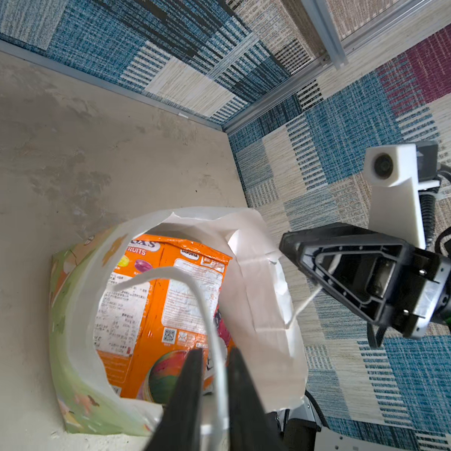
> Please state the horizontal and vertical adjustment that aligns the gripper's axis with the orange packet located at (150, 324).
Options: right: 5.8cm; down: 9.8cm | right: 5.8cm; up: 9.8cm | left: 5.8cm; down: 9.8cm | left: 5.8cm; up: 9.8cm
left: 5.8cm; down: 9.8cm
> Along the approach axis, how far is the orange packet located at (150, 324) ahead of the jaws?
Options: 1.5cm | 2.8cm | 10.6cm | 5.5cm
10.6cm
